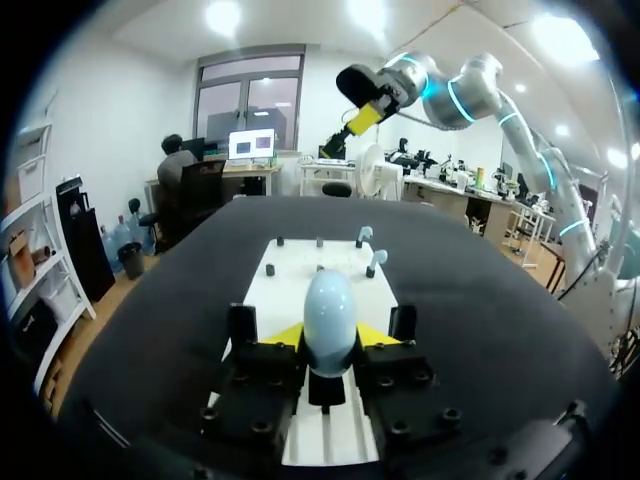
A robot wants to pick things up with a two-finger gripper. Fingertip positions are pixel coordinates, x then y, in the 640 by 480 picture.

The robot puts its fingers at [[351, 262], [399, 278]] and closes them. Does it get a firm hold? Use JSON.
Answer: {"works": true}

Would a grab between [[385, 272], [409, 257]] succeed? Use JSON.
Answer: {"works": false, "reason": "finger_hits_object"}

